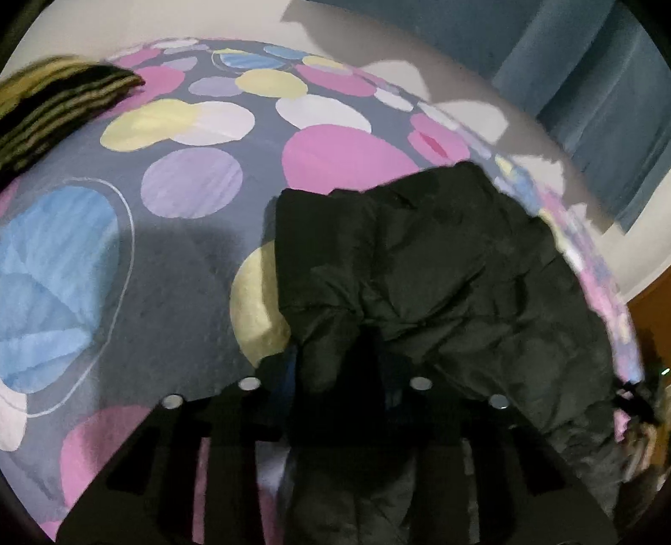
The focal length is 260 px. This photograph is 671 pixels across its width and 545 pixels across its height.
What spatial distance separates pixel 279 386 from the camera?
79 mm

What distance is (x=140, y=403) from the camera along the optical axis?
0.079m

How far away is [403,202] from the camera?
19.3 centimetres

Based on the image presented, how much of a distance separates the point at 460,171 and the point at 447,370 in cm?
19.9

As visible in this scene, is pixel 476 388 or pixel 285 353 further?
pixel 476 388

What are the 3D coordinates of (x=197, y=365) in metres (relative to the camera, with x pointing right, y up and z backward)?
(-0.061, -0.042, -0.099)

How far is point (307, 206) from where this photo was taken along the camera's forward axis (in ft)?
0.494

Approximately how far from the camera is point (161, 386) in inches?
3.43

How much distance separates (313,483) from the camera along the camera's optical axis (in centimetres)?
7.5

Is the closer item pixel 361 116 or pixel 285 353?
pixel 285 353

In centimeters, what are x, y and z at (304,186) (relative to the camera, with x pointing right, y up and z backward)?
(-2.3, 6.3, -18.3)

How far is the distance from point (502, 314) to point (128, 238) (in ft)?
0.883

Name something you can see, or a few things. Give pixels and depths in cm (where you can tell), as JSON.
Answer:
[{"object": "black puffy jacket", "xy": [443, 259], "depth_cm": 15.8}, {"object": "yellow-and-black striped cushion", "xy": [62, 103]}, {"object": "bed cover", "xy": [189, 187], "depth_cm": 14.6}]

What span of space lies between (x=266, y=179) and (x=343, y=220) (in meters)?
0.071

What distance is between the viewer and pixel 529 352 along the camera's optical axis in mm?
169

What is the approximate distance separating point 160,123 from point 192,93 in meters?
0.076

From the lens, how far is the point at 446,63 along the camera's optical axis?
1.455ft

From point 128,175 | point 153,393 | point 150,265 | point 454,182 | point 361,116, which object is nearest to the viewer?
point 153,393
